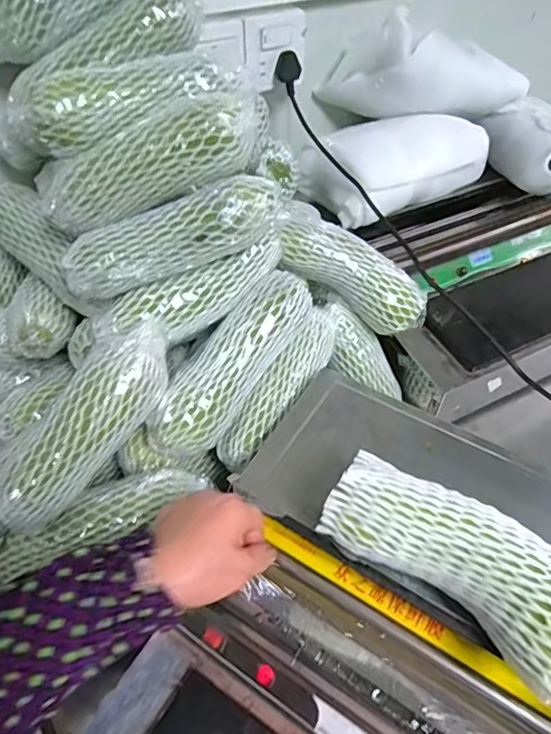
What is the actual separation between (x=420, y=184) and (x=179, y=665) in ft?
2.153

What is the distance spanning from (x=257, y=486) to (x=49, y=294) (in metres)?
0.324

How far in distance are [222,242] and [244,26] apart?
0.336 meters

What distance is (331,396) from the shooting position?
540 millimetres

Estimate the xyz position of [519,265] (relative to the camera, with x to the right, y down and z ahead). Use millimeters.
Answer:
(374, -155, 787)

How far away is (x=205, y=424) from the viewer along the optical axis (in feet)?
1.660

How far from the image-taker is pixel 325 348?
59.9 cm

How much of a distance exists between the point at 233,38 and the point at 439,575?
64.4 cm

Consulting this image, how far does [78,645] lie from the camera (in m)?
0.302

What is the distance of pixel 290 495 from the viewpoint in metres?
0.468

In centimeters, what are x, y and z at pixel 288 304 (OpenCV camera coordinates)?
(1.4, -6.4, 53.1)

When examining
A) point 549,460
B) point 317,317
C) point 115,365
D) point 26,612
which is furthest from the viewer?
point 549,460

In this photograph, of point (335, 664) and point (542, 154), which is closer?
point (335, 664)

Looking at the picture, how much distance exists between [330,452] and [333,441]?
13 millimetres

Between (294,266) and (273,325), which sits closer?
(273,325)

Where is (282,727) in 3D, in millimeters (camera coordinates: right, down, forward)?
(5, 280, 400)

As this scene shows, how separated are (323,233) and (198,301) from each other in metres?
0.178

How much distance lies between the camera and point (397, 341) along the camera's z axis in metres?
0.700

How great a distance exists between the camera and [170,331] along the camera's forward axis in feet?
1.723

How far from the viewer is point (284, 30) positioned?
0.668 meters

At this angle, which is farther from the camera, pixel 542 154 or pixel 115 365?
pixel 542 154

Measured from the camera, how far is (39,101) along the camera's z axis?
46.3cm

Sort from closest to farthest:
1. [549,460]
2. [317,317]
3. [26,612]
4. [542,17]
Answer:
1. [26,612]
2. [317,317]
3. [549,460]
4. [542,17]
